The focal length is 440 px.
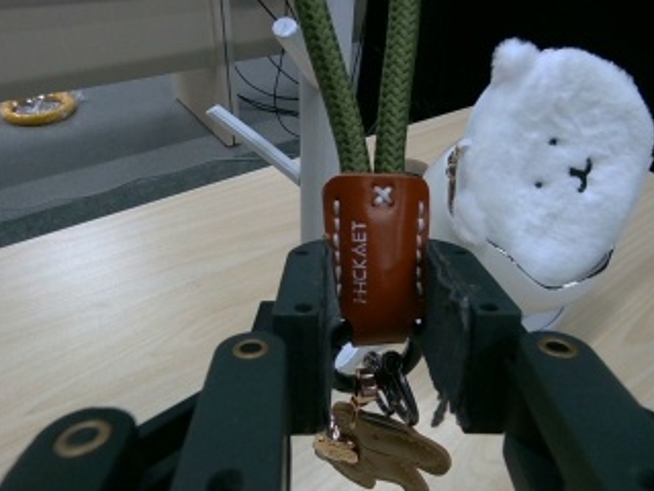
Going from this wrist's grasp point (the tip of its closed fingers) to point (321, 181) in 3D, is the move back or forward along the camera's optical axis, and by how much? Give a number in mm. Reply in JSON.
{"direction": "forward", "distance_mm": 90}

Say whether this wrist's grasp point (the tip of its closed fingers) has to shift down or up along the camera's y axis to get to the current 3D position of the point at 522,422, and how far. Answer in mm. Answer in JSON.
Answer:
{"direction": "down", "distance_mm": 22}

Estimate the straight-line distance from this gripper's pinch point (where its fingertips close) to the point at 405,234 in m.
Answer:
0.023

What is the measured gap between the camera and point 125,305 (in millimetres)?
322

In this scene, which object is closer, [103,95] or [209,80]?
[209,80]

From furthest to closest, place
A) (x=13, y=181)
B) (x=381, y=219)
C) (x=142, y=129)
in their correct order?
(x=142, y=129)
(x=13, y=181)
(x=381, y=219)

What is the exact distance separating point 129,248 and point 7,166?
1492 millimetres

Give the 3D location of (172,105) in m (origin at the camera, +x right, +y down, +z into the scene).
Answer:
(-0.668, -0.608, 1.931)

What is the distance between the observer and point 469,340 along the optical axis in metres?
0.072

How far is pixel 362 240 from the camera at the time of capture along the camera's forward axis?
91mm

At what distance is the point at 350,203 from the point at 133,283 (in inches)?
11.53

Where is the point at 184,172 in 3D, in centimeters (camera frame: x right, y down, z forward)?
(-49.0, -25.1, 154.2)

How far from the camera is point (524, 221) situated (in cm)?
25.6

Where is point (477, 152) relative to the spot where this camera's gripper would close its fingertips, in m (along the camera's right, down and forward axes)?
(0.070, -0.058, 0.132)

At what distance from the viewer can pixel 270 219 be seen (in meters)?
0.402

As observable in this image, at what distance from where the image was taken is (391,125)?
92 millimetres

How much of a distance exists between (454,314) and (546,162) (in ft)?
0.723

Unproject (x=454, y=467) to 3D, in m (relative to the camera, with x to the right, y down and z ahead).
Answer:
(0.071, 0.123, 0.243)

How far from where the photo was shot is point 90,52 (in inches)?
49.54

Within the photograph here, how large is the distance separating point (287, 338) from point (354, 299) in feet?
0.077

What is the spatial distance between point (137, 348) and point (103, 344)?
0.079 ft

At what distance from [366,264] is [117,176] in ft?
5.251

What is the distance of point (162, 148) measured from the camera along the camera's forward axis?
165.6cm

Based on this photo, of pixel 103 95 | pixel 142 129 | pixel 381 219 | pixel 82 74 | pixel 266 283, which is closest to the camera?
pixel 381 219

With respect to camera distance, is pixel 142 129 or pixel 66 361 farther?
pixel 142 129

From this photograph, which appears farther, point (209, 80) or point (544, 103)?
point (209, 80)

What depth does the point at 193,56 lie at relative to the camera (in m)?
1.430
